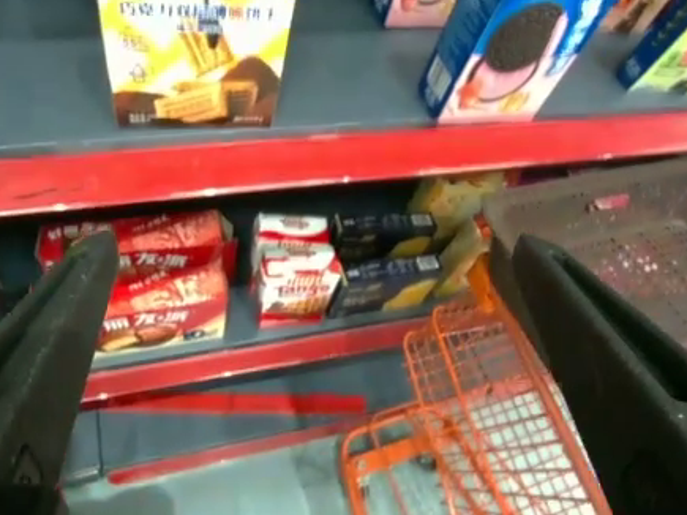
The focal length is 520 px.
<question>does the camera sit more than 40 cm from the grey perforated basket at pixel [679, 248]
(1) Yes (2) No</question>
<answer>1</answer>
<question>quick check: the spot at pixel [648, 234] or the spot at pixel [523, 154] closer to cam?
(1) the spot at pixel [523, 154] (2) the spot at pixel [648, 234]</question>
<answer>1</answer>
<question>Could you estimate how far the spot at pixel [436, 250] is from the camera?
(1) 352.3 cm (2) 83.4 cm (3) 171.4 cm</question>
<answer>2</answer>
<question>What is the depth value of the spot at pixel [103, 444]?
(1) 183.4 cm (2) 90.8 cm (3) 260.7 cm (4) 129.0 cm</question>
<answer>2</answer>
